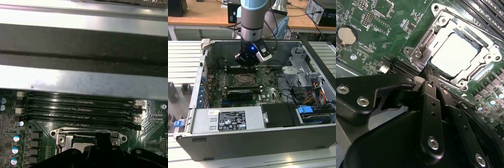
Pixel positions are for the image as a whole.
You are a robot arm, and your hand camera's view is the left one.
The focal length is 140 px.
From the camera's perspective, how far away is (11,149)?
0.188m

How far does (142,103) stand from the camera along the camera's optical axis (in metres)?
0.166

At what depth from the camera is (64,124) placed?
0.185 m

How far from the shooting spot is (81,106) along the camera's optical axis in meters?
0.186

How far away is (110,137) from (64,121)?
0.070 metres

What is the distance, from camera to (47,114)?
0.616 ft

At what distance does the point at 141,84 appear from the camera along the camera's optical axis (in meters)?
0.039

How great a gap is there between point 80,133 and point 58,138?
0.029 meters

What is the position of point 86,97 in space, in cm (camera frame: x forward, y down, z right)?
(18.6, 1.8, 0.4)

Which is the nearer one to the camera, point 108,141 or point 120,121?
point 108,141

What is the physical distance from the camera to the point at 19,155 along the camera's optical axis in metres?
0.186

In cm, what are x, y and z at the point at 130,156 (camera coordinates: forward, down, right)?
(9.6, 5.2, 3.3)

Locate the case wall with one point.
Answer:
(88, 46)

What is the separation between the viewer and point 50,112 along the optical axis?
188 millimetres

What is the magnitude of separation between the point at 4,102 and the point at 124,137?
6.45 inches

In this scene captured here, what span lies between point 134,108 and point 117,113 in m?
0.023
